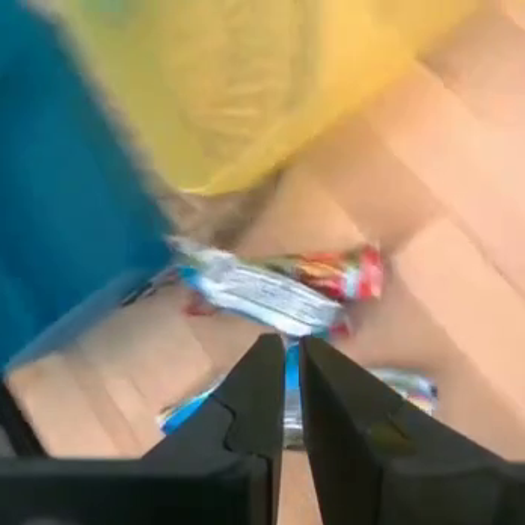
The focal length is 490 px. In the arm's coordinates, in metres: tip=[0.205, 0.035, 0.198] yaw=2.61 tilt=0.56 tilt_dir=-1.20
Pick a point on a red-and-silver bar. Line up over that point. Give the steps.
Red-and-silver bar: pixel (347, 275)
Going straight down, the gripper lands at: (420, 296)
Offset right in the picture ≈ -0.036 m
Offset up in the picture ≈ 0.012 m
Picture right, in the arm's axes = (cos(yaw), sin(yaw)) = (cos(2.61), sin(2.61)) = (-0.862, 0.507)
Picture up, in the arm's axes = (-sin(yaw), cos(yaw)) = (-0.507, -0.862)
Move = offset right · picture right + offset up · picture up = -0.036 · (-0.862, 0.507) + 0.012 · (-0.507, -0.862) = (0.025, -0.029) m
Target = tip + move = (0.205, 0.035) + (0.025, -0.029) = (0.230, 0.006) m
Distance to move = √(0.025² + (-0.029)²) = 0.038 m
Lined up before moving (within 0.02 m)? 0.038 ≥ 0.02, so no
